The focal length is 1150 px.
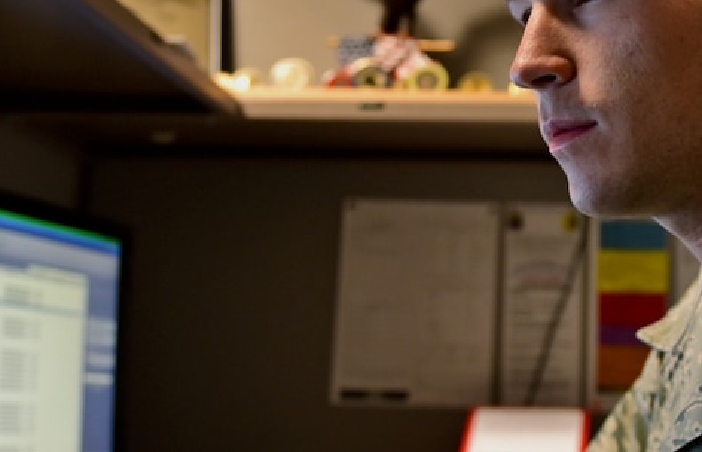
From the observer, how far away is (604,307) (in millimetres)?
1415

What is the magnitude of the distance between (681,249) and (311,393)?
1.63 feet

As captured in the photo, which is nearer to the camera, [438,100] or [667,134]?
[667,134]

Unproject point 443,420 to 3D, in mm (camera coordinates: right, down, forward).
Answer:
(116, 242, 1424)

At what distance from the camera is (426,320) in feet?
4.73

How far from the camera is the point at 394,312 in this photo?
145 cm

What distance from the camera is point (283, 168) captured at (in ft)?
4.89

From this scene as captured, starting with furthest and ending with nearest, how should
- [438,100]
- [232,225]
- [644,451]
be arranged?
[232,225] → [438,100] → [644,451]

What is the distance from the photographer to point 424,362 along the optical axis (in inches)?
56.5

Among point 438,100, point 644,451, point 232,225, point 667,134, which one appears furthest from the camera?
point 232,225

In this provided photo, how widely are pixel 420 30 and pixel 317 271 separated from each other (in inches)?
13.4

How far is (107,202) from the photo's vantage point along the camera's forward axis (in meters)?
1.52

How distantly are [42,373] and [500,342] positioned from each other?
58 cm

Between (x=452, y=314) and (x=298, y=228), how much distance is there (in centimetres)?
23

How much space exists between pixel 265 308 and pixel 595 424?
0.44 metres

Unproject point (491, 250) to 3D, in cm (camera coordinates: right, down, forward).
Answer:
(18, 3, 144)

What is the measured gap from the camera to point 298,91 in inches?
51.6

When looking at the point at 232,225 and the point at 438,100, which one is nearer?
the point at 438,100

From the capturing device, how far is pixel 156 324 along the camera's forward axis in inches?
59.0

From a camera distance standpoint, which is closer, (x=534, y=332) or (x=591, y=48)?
(x=591, y=48)

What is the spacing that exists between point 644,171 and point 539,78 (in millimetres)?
105

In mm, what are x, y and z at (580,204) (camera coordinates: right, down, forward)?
(171, -16, 849)

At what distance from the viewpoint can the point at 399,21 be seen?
1472 millimetres
